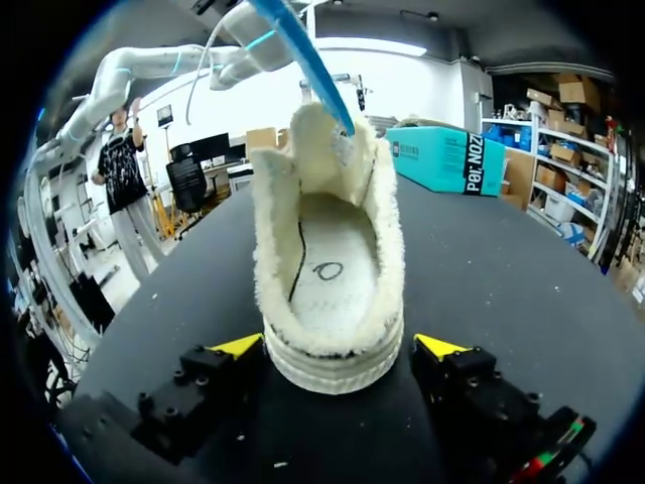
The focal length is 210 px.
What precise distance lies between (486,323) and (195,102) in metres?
4.048

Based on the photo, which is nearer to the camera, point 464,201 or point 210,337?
point 210,337

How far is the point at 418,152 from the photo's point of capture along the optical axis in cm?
43.8

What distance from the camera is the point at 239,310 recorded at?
0.474 feet

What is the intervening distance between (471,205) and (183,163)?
2583mm

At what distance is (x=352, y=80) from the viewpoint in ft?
4.569

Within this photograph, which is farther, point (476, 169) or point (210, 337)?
point (476, 169)

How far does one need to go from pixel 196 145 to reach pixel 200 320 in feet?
10.751

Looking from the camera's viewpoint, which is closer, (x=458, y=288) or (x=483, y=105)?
(x=458, y=288)

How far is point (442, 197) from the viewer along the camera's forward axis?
0.380 metres

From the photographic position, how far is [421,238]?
8.97 inches

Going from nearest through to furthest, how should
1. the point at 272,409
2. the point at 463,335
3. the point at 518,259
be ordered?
the point at 272,409 < the point at 463,335 < the point at 518,259

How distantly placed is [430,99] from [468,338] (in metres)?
4.144

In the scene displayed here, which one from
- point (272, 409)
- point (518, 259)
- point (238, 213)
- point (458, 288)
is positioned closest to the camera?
point (272, 409)

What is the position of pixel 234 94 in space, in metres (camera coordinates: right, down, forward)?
(-1.591, -2.546, 2.278)

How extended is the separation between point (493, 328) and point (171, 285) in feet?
0.945

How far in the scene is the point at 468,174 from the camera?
386 mm

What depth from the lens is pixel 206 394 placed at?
0.153 feet

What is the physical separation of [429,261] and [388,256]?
0.375ft

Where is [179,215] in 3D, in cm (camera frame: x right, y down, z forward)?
(-230.0, -61.9, 244.8)

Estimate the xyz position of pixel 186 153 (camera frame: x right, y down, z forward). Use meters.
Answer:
(-1.703, -1.182, 1.752)

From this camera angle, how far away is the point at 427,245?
0.702 feet

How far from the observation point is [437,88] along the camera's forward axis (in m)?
2.534
